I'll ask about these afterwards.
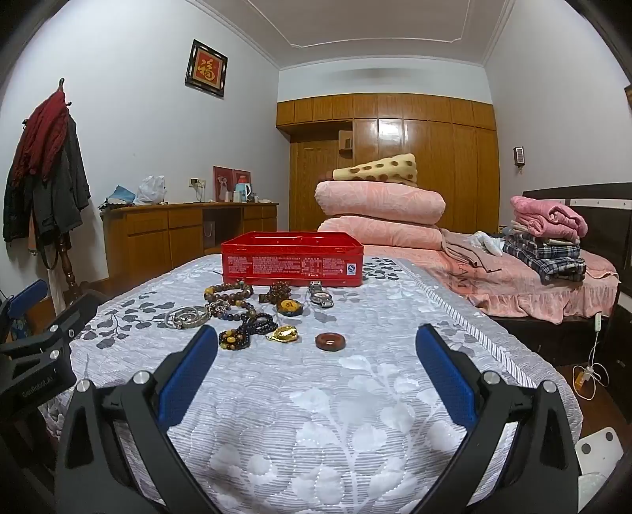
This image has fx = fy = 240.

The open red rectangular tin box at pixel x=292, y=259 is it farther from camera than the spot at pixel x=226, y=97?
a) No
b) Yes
a) No
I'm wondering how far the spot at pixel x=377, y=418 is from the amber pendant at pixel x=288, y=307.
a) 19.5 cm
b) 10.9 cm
a) 19.5 cm
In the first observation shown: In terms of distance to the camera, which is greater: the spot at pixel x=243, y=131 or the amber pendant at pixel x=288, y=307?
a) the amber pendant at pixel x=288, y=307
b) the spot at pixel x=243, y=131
b) the spot at pixel x=243, y=131
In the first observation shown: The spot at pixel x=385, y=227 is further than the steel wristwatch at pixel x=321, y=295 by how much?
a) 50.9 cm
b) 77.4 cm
b) 77.4 cm
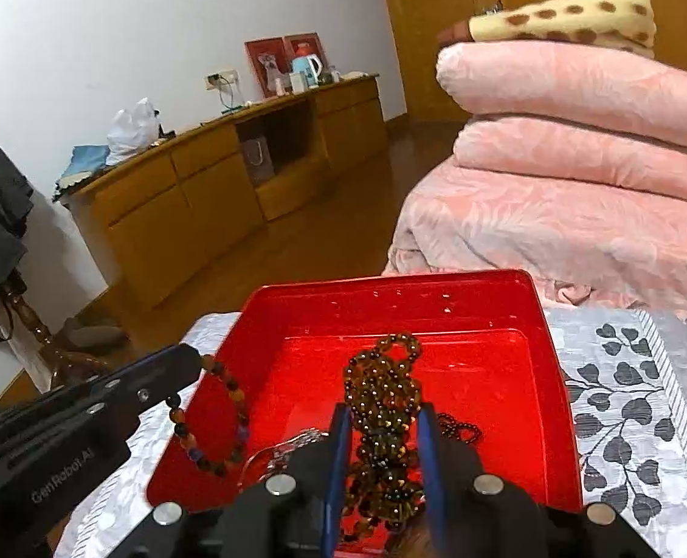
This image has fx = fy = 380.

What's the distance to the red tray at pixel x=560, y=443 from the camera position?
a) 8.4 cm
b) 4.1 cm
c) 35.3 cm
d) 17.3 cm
d) 17.3 cm
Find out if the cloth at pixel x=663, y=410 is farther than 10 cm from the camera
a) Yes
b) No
a) Yes
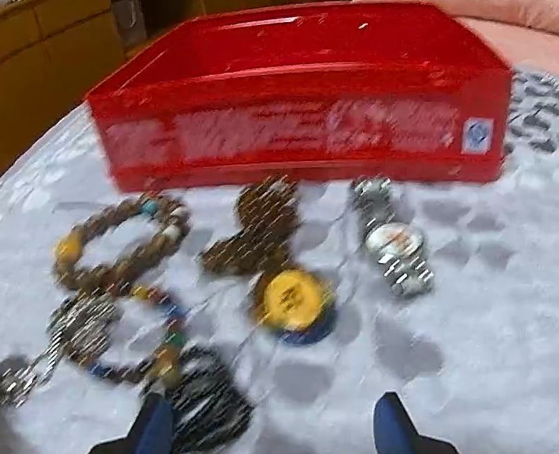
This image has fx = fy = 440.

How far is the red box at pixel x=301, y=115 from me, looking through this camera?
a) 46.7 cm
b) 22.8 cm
b) 22.8 cm
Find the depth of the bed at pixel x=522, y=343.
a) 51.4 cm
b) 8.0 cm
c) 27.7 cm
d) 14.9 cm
d) 14.9 cm
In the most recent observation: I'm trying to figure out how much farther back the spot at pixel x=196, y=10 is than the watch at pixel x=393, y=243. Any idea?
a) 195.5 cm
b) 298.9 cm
a) 195.5 cm
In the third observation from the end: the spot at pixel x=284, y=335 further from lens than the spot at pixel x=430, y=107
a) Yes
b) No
b) No
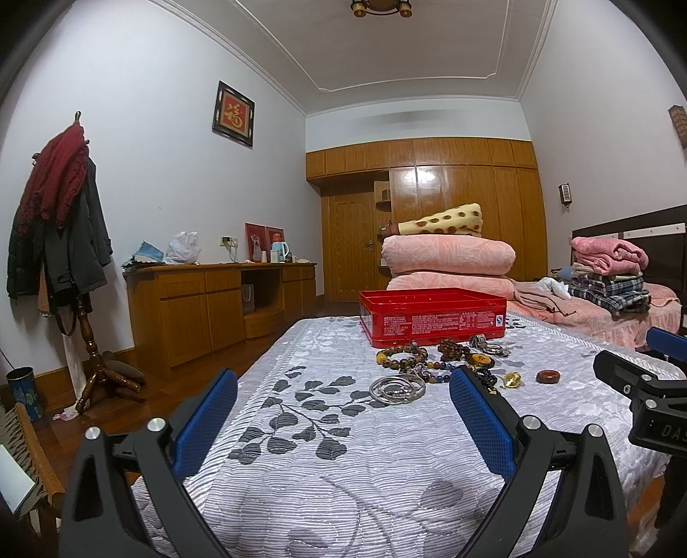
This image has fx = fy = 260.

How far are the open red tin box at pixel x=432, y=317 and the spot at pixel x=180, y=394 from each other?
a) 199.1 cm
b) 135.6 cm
b) 135.6 cm
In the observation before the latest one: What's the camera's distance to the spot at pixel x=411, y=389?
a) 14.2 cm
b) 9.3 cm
a) 14.2 cm
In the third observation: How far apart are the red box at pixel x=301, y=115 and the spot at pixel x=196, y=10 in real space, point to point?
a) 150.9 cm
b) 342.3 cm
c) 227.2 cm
c) 227.2 cm
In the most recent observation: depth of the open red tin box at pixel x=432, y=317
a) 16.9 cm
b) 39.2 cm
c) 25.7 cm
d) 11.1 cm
b) 39.2 cm
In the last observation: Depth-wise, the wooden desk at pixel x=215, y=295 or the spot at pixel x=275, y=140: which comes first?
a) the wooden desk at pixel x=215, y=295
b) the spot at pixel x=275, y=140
a) the wooden desk at pixel x=215, y=295
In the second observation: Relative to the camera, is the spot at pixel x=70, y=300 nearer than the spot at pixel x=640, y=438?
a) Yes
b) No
b) No
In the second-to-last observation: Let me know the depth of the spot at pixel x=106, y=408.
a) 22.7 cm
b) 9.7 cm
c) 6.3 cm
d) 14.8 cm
d) 14.8 cm
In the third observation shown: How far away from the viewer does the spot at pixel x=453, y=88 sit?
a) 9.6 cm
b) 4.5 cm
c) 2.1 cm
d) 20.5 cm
d) 20.5 cm
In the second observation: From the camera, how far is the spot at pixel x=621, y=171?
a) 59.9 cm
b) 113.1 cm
a) 59.9 cm
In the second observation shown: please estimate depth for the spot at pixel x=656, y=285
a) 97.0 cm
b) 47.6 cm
b) 47.6 cm
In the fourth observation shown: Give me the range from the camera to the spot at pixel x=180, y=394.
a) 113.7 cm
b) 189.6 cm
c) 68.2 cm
a) 113.7 cm
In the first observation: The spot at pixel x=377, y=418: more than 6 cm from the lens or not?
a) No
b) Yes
b) Yes
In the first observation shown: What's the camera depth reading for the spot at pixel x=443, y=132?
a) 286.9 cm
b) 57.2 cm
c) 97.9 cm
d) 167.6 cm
a) 286.9 cm
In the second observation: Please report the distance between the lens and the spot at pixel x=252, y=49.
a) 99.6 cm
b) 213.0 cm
b) 213.0 cm
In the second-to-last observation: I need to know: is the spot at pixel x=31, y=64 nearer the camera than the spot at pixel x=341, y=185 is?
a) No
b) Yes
a) No
